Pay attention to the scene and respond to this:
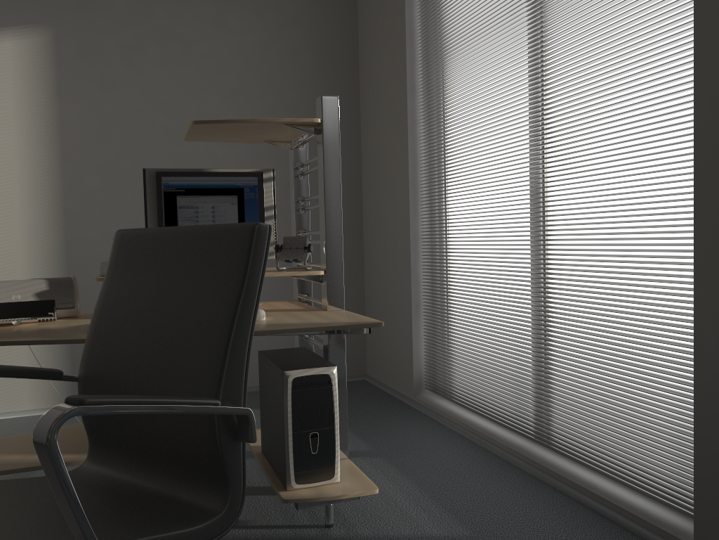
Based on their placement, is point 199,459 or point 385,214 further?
point 385,214

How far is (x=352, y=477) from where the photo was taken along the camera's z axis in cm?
229

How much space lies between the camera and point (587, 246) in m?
2.55

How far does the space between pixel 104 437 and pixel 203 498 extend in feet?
1.13

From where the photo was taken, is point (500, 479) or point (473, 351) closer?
point (500, 479)

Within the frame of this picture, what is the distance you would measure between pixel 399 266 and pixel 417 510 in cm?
182

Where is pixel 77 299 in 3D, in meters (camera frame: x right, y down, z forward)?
(-1.09, 0.12, 2.41)

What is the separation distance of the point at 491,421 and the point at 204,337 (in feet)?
7.57

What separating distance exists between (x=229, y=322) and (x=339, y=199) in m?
1.30

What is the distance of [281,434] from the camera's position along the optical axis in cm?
221

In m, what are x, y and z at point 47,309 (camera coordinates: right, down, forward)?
(-1.21, 0.15, 2.41)

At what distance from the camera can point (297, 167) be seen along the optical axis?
9.35ft

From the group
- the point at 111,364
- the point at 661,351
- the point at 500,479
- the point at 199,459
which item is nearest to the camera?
the point at 199,459

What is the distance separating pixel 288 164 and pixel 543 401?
240cm

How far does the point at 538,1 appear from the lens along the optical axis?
8.61 feet

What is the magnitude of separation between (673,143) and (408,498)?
5.18ft

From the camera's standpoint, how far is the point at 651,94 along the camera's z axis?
2086 mm

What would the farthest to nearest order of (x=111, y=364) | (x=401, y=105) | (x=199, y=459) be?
(x=401, y=105), (x=111, y=364), (x=199, y=459)

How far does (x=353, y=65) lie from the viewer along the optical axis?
14.4ft

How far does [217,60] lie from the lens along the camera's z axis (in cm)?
408

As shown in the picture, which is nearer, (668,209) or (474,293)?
(668,209)

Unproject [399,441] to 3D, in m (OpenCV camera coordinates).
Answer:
(0.20, 0.85, 3.10)

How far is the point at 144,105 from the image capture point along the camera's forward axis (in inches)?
155
